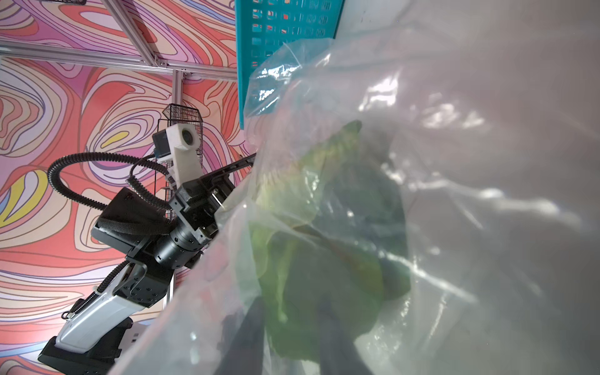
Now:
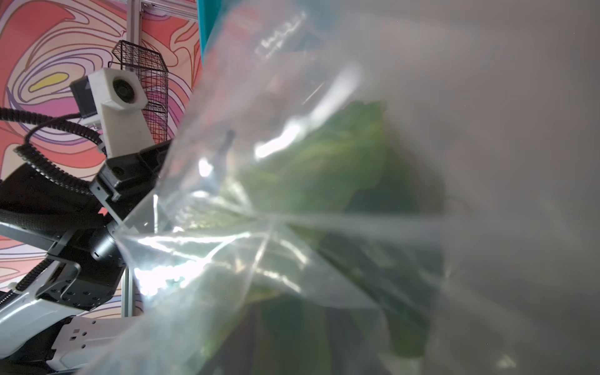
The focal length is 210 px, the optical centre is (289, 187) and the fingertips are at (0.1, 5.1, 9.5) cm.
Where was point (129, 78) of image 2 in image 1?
[190, 128]
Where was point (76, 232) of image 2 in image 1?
[150, 238]
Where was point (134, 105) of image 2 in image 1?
[193, 146]
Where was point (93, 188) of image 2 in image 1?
[172, 203]
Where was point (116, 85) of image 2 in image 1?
[183, 134]
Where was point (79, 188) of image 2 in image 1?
[159, 205]
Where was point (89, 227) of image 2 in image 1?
[160, 233]
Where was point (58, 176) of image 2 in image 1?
[148, 197]
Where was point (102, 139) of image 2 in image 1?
[170, 171]
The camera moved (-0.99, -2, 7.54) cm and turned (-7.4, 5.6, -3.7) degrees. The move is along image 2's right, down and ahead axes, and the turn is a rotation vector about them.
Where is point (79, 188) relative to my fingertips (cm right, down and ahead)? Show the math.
In image 1: (159, 205)
Lens distortion: small
With the camera's turn undone = (159, 205) rotated by (7.4, -5.6, 3.7) degrees = (129, 168)
Parallax in x = 129 - 79 = 50 px
Pixels from centre = 129 - 289 = -160 px
Depth = (focal length * move right - pixels from centre * move ahead) / parallax = (210 * (-0.99) - (-160) * 7.54) / 50 = (-207.9 - (-1206.4)) / 50 = 998.5 / 50 = 20.0 cm
Right of the camera = (x - centre x) * depth / focal length = (79 - 289) * 20.0 / 210 = -20.0 cm
Down from the camera = (y - centre y) * depth / focal length = (188 - 187) * 20.0 / 210 = 0.1 cm
From the fingertips = (right, down, depth) - fingertips = (-20.0, 0.1, 20.0) - (0.1, 5.1, 9.5) = (-20.1, -5.0, 10.5) cm
Between the fingers? no
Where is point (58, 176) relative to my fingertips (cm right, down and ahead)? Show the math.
In image 1: (148, 197)
Lens distortion: small
With the camera's turn undone = (148, 197) rotated by (7.4, -5.6, 3.7) degrees = (116, 159)
Parallax in x = 116 - 58 = 58 px
Pixels from centre = 116 - 289 = -173 px
Depth = (focal length * move right - pixels from centre * move ahead) / parallax = (210 * (-0.99) - (-173) * 7.54) / 58 = (-207.9 - (-1304.42)) / 58 = 1096.52 / 58 = 18.9 cm
Right of the camera = (x - centre x) * depth / focal length = (58 - 289) * 18.9 / 210 = -20.8 cm
Down from the camera = (y - centre y) * depth / focal length = (176 - 187) * 18.9 / 210 = -1.0 cm
From the fingertips = (right, down, depth) - fingertips = (-20.8, -1.0, 18.9) - (0.1, 5.1, 9.5) = (-20.9, -6.1, 9.4) cm
Between the fingers? no
